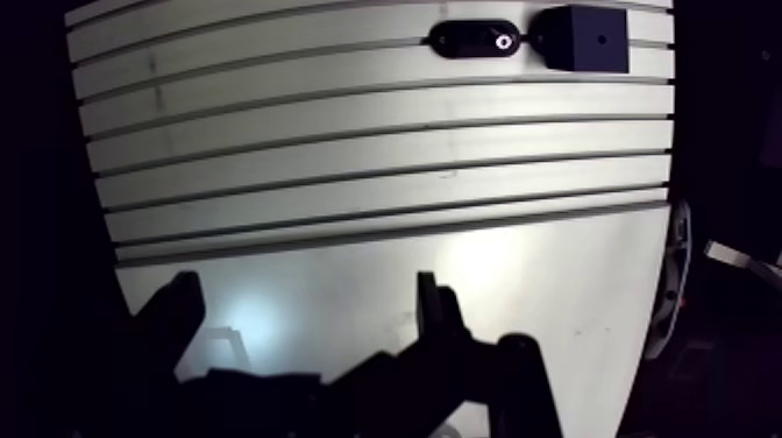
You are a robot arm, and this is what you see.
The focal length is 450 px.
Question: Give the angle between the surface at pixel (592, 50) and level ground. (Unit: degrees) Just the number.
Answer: 2

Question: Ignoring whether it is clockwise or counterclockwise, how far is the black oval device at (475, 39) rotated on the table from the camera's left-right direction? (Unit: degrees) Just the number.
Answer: 7

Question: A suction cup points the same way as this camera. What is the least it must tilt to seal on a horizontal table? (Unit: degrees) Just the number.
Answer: 19

